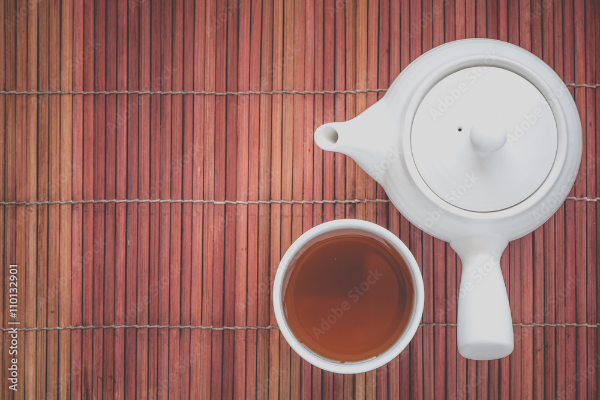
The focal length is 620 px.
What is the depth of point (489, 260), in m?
0.342
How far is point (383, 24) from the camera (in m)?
0.426
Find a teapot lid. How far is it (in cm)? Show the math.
Pixel: (483, 138)
Edge pixels: (410, 144), (557, 132)
Size in pixels = sqrt((557 - 410)^2 + (144 - 132)^2) = 147 px
Actual size ≈ 7.8 cm
Distance from the camera = focal length * actual size / size in pixels = 620 * 7.8 / 147 = 32.9 cm
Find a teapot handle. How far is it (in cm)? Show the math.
Pixel: (483, 300)
Edge pixels: (478, 237), (486, 359)
Size in pixels = sqrt((486 - 478)^2 + (359 - 237)^2) = 122 px
Actual size ≈ 6.7 cm
Distance from the camera = focal length * actual size / size in pixels = 620 * 6.7 / 122 = 34.0 cm
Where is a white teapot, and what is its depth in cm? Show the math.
Pixel: (470, 164)
Edge pixels: (456, 41), (494, 358)
Size in pixels = sqrt((494 - 456)^2 + (358 - 41)^2) = 319 px
Actual size ≈ 17.2 cm
Distance from the camera = focal length * actual size / size in pixels = 620 * 17.2 / 319 = 33.4 cm
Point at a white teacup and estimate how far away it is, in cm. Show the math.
Pixel: (309, 242)
Edge pixels: (326, 223), (369, 369)
Size in pixels = sqrt((369 - 326)^2 + (369 - 223)^2) = 152 px
Actual size ≈ 9.1 cm
Distance from the camera = focal length * actual size / size in pixels = 620 * 9.1 / 152 = 37.1 cm
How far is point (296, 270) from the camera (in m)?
0.395
